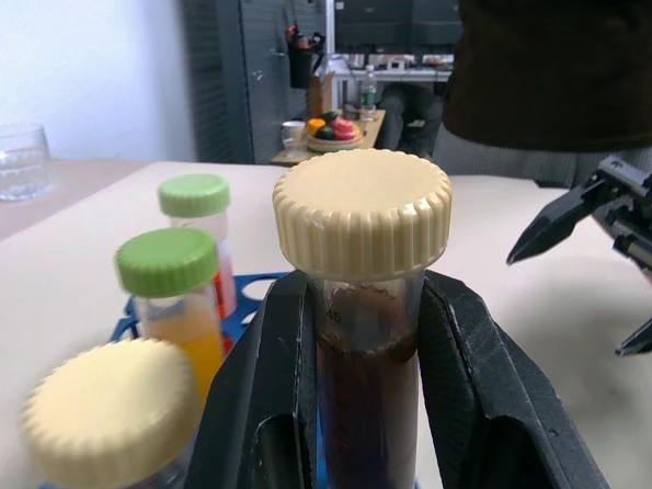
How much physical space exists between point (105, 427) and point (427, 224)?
7.3 centimetres

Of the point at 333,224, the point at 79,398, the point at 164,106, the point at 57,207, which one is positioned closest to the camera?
the point at 333,224

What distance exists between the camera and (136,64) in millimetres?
922

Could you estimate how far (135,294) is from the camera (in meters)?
0.146

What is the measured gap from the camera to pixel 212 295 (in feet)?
0.538

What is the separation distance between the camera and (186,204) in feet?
0.676

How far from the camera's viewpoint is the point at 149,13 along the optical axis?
0.955 m

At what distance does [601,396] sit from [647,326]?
0.181ft

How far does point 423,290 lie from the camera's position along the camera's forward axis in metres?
0.085

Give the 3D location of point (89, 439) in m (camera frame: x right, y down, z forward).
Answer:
(-0.045, 0.037, 0.082)

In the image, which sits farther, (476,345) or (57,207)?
(57,207)

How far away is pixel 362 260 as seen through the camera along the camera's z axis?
0.224 feet

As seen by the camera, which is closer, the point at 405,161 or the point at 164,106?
the point at 405,161

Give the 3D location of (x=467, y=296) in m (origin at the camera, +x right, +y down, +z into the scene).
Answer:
(0.026, 0.010, 0.079)

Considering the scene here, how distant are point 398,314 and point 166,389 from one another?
5.3 centimetres

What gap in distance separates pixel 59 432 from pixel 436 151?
739mm

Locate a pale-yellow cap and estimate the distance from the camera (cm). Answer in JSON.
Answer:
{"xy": [363, 212], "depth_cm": 6.8}

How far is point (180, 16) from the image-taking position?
1.077m
